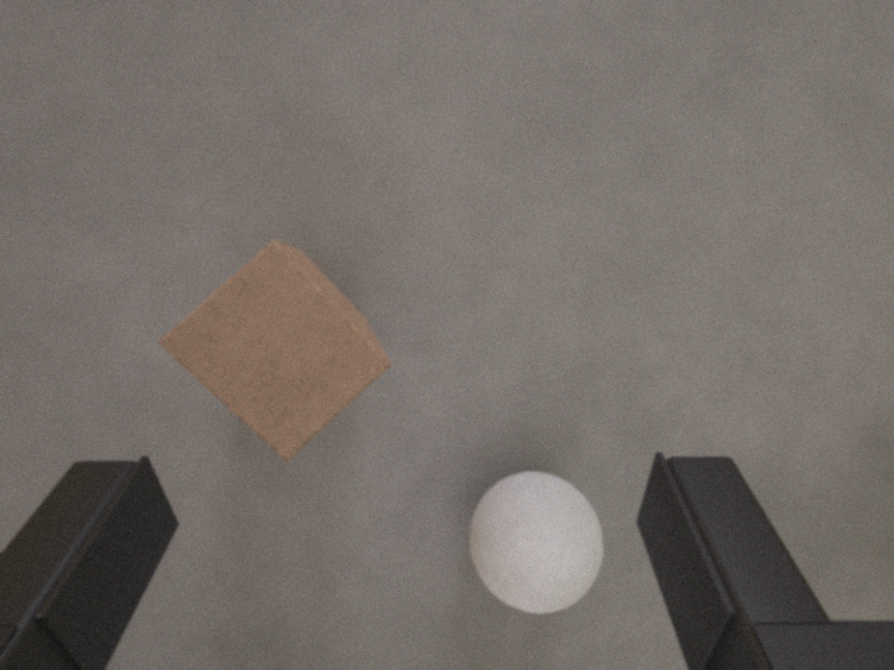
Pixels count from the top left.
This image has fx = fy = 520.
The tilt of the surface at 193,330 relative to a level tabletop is 0°.
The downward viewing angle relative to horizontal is 75°.
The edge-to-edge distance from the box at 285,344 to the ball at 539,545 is 10.6 cm.
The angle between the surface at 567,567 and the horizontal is 9°.
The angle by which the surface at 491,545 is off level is 64°.
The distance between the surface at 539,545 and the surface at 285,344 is 16.1 cm.
